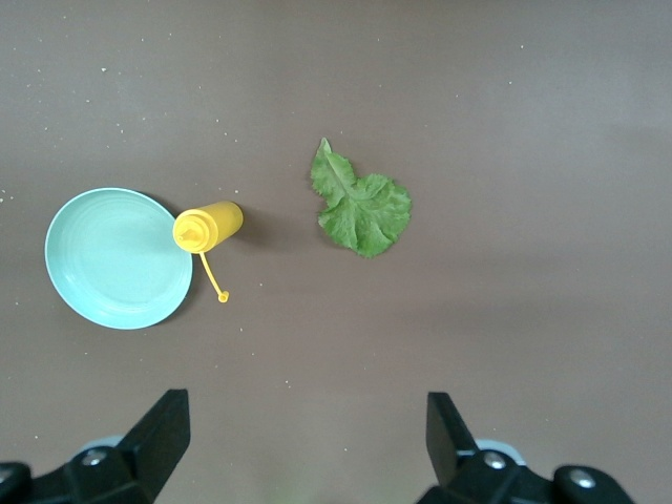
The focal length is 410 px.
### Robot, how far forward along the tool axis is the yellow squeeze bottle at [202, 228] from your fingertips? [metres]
About 0.263 m, forward only.

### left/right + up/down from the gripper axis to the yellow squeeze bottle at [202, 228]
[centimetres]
You'd move 12.7 cm left and 5.6 cm up.

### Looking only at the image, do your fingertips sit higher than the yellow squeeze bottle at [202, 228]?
No.

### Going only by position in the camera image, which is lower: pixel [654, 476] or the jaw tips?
Pixel [654, 476] is lower in the camera image.

